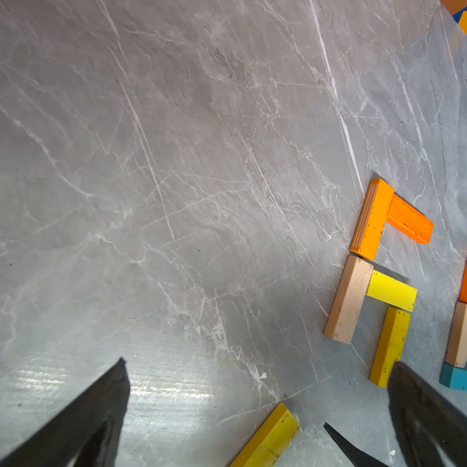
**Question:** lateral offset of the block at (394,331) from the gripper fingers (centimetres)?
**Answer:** 16.7 right

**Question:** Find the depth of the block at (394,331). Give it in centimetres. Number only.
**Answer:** 32.6

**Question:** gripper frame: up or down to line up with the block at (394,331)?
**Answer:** down

